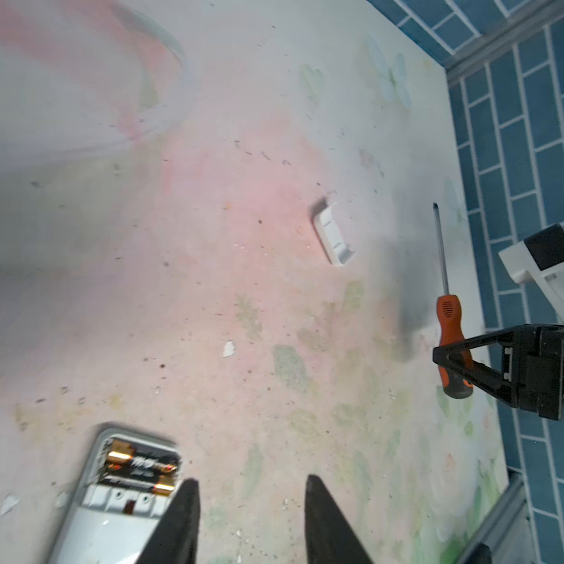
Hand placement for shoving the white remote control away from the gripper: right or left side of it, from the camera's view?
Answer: right
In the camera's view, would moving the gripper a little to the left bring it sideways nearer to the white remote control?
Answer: yes
